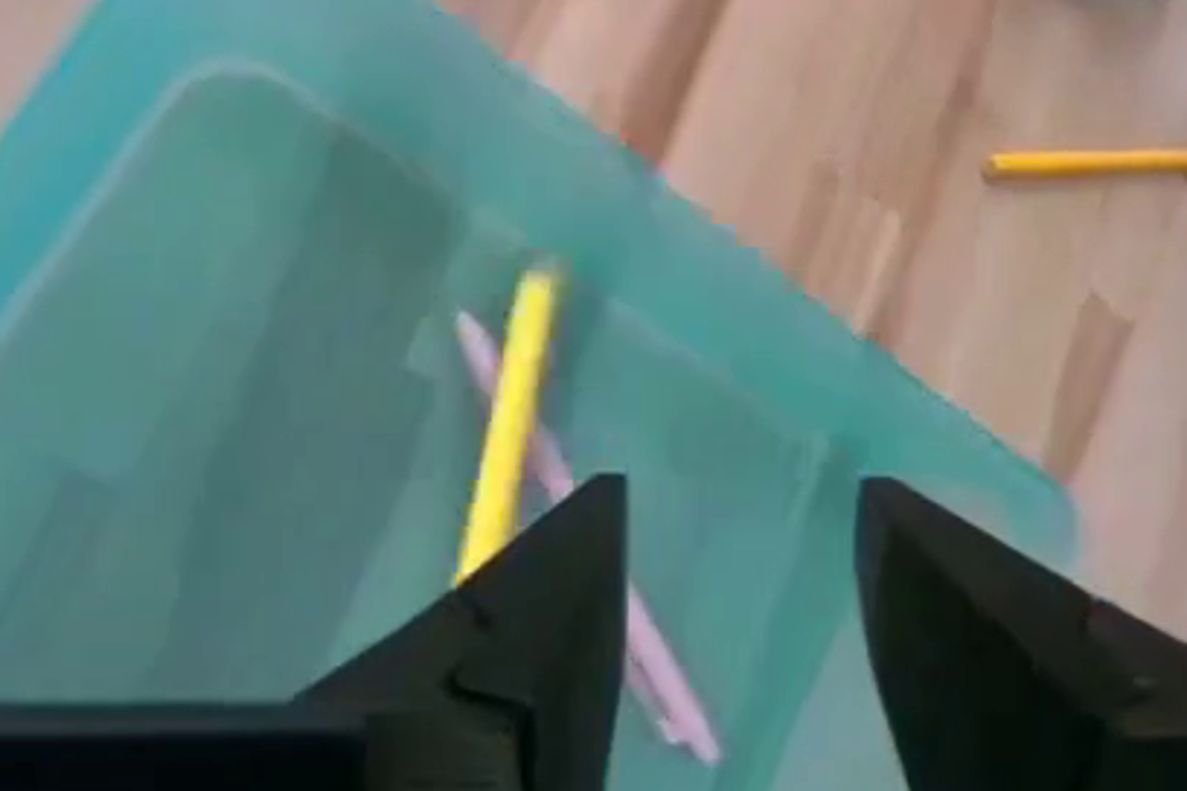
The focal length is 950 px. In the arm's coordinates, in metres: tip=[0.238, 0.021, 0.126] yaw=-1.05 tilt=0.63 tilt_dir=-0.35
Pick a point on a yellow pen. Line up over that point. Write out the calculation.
Yellow pen: pixel (504, 423)
Where the gripper would land: (435, 458)
Error right in the picture ≈ 0.017 m
Error up in the picture ≈ 0.009 m
Picture right, in the arm's axes = (cos(yaw), sin(yaw)) = (cos(-1.05), sin(-1.05)) = (0.498, -0.867)
Picture up, in the arm's axes = (-sin(yaw), cos(yaw)) = (0.867, 0.498)
Move = error right * picture right + error up * picture up = 0.017 * (0.498, -0.867) + 0.009 * (0.867, 0.498) = (0.016, -0.010) m
New position = tip + move = (0.238, 0.021) + (0.016, -0.010) = (0.254, 0.011) m
Distance to move = sqrt(0.016^2 + (-0.010)^2) = 0.019 m
Lined up already (within 0.02 m)? 0.019 < 0.02, so yes
